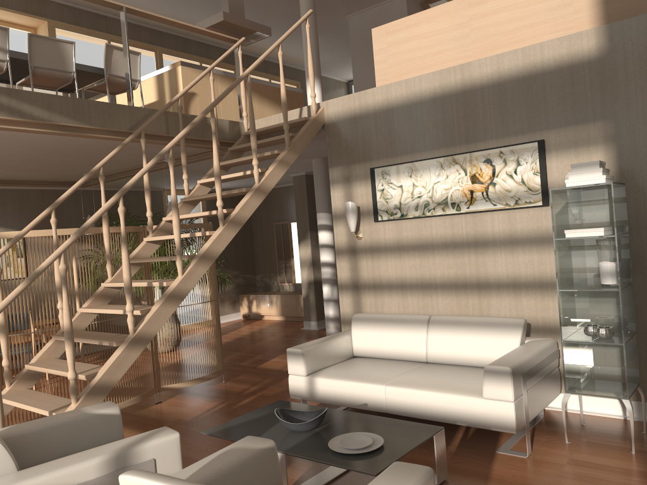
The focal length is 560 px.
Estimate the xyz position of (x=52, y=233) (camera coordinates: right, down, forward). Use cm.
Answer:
(-212, -7, 438)

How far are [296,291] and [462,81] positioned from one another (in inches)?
249

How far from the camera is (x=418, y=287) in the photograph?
15.9ft

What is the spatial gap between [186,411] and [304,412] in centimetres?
188

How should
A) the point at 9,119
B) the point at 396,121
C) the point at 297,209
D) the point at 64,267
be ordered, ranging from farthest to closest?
the point at 297,209 > the point at 396,121 > the point at 9,119 > the point at 64,267

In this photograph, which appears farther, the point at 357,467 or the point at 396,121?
the point at 396,121

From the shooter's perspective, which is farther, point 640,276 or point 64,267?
point 640,276

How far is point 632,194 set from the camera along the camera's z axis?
3777mm

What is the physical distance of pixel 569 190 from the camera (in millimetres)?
3720

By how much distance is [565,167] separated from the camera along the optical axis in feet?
13.2

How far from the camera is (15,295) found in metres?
3.11

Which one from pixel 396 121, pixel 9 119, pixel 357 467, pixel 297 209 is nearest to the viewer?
pixel 357 467

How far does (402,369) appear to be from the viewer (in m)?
4.09

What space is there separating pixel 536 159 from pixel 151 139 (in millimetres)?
3320

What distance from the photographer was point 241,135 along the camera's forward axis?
19.6ft

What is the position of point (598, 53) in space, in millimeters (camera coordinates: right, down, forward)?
(1890, -1296, 3849)

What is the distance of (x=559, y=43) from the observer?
4.01m

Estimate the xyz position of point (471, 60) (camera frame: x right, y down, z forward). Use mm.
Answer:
(1222, -1498, 4620)

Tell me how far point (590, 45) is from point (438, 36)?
1317 millimetres

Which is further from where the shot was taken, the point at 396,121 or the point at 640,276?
the point at 396,121

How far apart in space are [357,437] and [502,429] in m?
0.90

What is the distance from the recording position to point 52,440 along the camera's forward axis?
112 inches

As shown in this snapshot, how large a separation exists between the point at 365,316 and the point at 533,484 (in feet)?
6.47
